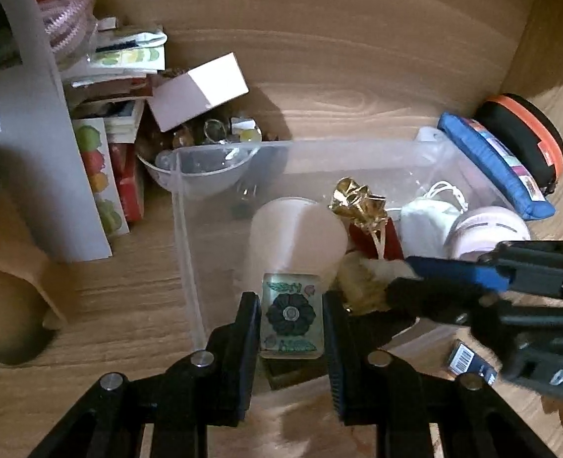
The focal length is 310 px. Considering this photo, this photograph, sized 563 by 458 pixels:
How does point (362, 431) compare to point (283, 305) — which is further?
point (362, 431)

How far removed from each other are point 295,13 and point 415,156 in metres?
0.178

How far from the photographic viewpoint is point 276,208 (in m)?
0.171

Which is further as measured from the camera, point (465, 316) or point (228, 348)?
point (465, 316)

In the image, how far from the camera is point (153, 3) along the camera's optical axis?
0.187 metres

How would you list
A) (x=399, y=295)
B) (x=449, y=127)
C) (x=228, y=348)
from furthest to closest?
(x=449, y=127) → (x=399, y=295) → (x=228, y=348)

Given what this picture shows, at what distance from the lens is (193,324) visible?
114 mm

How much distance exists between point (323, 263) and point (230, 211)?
0.121 meters

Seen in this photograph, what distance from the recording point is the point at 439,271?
13.9 cm

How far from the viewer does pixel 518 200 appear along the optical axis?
0.912 ft

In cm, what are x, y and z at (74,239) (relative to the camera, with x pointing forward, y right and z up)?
(18.6, -15.2, -0.8)

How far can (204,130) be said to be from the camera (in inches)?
8.57

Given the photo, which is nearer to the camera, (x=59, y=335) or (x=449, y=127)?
(x=59, y=335)

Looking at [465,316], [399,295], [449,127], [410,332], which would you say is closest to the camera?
[465,316]

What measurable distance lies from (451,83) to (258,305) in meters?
0.409

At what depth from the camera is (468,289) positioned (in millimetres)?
112

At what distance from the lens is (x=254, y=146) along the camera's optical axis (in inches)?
8.04

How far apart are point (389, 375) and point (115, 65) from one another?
0.631ft

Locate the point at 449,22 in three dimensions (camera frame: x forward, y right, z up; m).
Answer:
(0.270, 0.204, 0.254)

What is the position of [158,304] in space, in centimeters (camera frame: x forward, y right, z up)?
(19.3, -8.4, -5.2)

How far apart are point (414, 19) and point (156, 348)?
39.7 cm

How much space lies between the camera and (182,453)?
47 mm

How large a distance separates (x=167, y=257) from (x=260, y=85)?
0.188m
